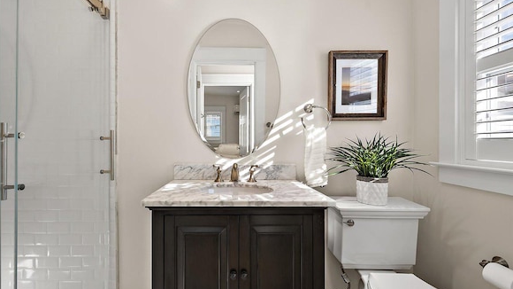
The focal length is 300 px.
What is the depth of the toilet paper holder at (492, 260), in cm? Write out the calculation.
Edge pixels: (479, 262), (507, 262)
Actual span ≈ 12.4 cm
Span in pixels = 507 − 479 = 28 px
Distance = focal length × actual span ÷ span in pixels = 300 × 12.4 ÷ 28 = 132.9 cm
